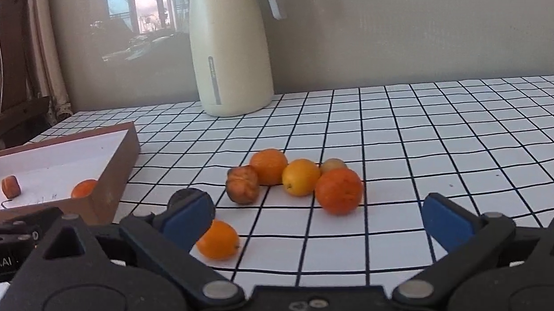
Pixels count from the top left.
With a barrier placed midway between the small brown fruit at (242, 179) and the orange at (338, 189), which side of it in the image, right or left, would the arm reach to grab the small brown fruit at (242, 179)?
Left
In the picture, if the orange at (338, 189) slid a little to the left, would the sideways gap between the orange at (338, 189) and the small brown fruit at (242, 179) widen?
No
